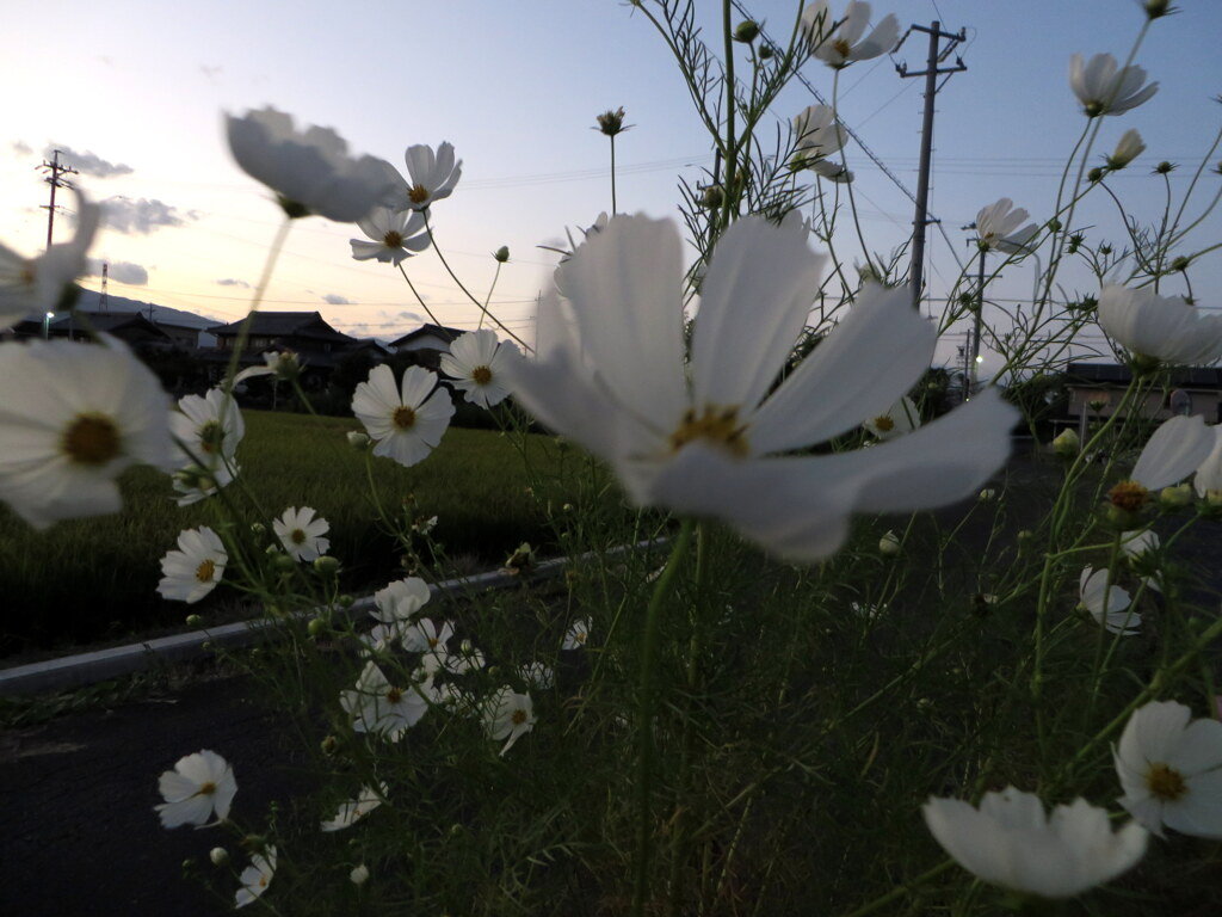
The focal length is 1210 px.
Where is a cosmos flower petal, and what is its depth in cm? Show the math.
Pixel: (744, 330)
Endpoints: (718, 404), (779, 227)
Size in pixels = sqrt((779 - 718)^2 + (404 - 227)^2) = 187 px
Physical size ≈ 2.9 cm
Distance from the camera = focal length * physical size / size in pixels = 1210 * 2.9 / 187 = 18.8 cm
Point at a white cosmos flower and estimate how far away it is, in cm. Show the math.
Pixel: (733, 382)
Endpoints: (543, 315), (989, 473)
Size in pixels = sqrt((989 - 543)^2 + (473 - 315)^2) = 473 px
Physical size ≈ 7.4 cm
Distance from the camera = focal length * physical size / size in pixels = 1210 * 7.4 / 473 = 18.9 cm
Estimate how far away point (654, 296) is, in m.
0.190
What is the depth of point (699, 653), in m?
0.216
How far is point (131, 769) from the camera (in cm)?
26.7
